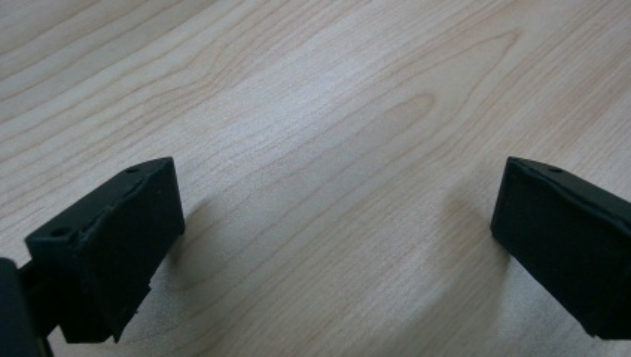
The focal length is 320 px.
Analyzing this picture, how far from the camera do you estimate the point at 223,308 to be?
8.9 centimetres

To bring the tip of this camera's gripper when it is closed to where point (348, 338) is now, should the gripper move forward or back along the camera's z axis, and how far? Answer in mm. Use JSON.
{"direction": "back", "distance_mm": 25}

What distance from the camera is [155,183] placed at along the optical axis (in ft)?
0.246

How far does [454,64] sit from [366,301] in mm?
92

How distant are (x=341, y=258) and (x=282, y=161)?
36 mm

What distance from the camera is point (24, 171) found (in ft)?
0.339

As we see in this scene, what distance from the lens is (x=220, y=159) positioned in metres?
0.106

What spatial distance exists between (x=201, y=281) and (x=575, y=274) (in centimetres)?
9.0

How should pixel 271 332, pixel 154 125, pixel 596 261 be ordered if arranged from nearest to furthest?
1. pixel 596 261
2. pixel 271 332
3. pixel 154 125

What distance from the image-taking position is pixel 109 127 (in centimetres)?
11.0

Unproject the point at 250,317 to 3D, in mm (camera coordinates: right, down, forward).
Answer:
(-18, 38, 88)

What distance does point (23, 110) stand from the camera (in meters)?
0.112

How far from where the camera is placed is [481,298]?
90 mm

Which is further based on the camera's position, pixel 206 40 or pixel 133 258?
pixel 206 40

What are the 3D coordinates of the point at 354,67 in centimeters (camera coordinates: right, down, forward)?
(1.5, -4.2, 12.1)

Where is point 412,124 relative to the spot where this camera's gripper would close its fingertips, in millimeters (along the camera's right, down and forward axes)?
(24, -21, 0)

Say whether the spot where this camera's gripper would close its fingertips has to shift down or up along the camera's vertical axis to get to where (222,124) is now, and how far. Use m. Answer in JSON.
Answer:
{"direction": "up", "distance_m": 0.021}

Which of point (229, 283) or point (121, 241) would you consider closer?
point (121, 241)

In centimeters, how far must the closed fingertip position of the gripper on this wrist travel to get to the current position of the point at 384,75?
4.4

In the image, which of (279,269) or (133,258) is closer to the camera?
(133,258)

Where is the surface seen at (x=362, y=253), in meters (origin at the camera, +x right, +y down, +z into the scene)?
(0.014, 0.022, 0.095)

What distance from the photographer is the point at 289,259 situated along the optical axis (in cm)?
9.4

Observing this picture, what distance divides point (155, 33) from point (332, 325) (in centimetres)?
12.4

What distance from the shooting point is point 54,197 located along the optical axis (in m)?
0.100

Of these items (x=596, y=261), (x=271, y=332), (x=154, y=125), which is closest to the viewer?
(x=596, y=261)

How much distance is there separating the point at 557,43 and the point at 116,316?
16.9 centimetres

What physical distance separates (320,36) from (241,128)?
0.050 meters
